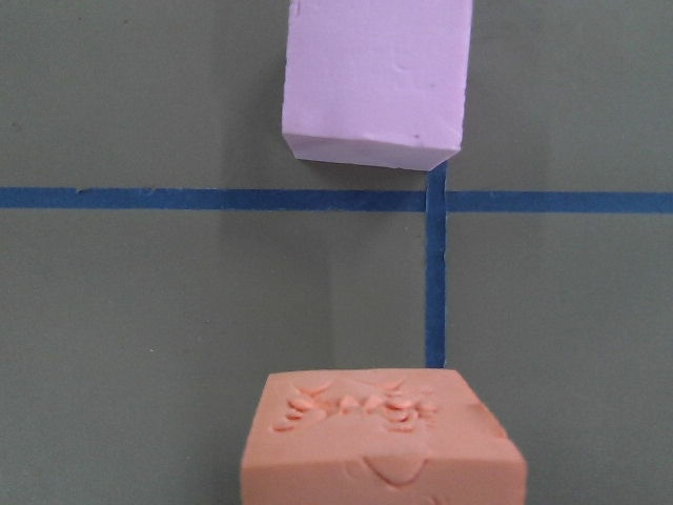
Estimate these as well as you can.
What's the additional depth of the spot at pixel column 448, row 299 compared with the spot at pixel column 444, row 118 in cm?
6.3 centimeters
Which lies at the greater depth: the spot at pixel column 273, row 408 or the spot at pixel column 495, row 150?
the spot at pixel column 495, row 150
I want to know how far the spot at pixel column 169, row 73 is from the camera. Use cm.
22.4 centimeters
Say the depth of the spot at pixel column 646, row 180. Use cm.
22.7 centimeters
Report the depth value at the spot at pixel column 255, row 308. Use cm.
23.0 centimeters
